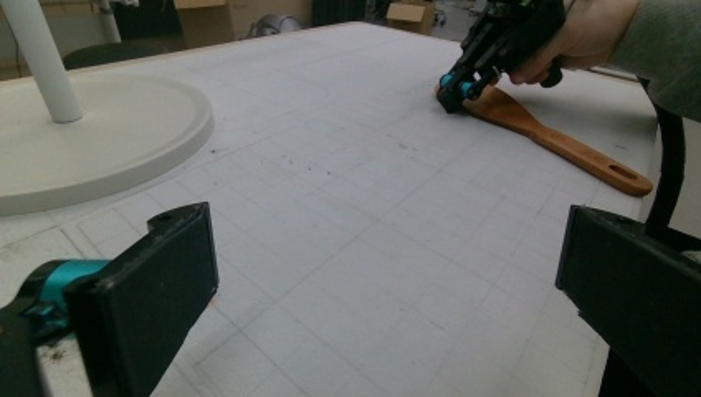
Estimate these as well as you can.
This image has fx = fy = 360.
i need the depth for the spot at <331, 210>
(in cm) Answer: Approximately 22.0 centimeters.
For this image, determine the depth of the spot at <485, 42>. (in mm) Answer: It's roughly 346 millimeters from the lens.
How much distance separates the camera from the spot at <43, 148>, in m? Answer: The spot at <43, 148> sits about 0.237 meters away.
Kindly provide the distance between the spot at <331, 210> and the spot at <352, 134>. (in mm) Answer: My estimate is 106 millimeters.
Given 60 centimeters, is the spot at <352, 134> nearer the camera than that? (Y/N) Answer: Y
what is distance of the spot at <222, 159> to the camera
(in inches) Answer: I'd say 10.2 inches.
